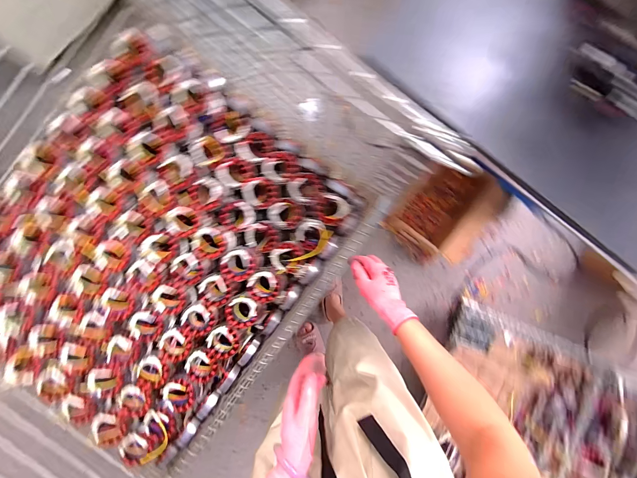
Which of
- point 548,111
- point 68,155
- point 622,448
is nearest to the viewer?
point 548,111

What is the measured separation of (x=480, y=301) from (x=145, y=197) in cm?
126.3

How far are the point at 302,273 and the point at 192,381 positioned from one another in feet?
1.309

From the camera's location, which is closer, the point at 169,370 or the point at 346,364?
the point at 346,364

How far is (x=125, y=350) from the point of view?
0.714 metres

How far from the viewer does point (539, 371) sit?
1034 mm

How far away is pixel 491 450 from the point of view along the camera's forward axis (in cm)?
30.6

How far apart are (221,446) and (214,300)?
28.84 inches

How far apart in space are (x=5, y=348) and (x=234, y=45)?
108.2 cm

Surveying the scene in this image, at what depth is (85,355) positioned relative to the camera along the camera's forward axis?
71.6 centimetres

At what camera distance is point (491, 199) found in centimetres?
102.0

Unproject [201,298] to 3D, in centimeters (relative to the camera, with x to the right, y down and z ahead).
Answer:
(-30.9, 15.6, 72.5)

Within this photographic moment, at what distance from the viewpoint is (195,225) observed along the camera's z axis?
0.726 meters

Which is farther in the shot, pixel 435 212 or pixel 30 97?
pixel 435 212

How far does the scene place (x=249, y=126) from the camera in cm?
76.3

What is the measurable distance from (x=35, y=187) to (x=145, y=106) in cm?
34.6

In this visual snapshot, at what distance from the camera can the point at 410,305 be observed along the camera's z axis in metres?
1.140

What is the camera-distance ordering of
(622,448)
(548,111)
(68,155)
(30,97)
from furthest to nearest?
1. (622,448)
2. (68,155)
3. (30,97)
4. (548,111)

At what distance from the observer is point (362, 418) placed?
0.506 meters

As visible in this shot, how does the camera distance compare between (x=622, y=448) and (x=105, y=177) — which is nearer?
(x=105, y=177)

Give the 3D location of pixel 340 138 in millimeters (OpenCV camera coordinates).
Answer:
(94, -425, 1164)

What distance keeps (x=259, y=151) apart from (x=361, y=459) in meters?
0.733

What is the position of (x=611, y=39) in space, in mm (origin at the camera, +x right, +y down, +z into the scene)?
(372, -253, 349)
